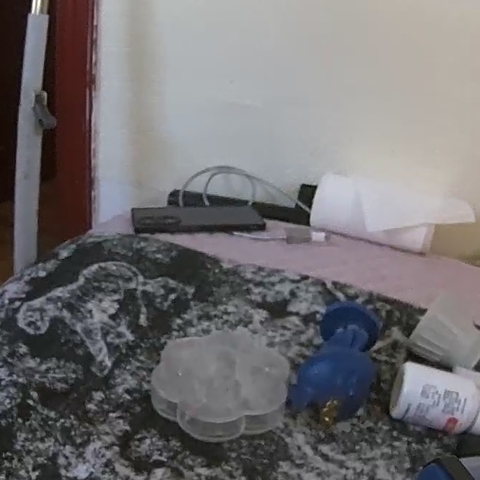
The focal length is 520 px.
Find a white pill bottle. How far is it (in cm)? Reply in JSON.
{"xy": [432, 398], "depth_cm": 33.0}
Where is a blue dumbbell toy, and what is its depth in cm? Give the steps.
Position in the image: (336, 379)
Edges: (314, 353), (374, 377)
Span in the image = √((374 - 314)² + (377 - 353)²) = 65 px
Real span ≈ 4.6 cm
Depth = focal length × real span / span in the image = 520 × 4.6 / 65 = 36.8 cm
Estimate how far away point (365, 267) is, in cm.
55.2
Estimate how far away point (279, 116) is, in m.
0.693
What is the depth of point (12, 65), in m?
1.608
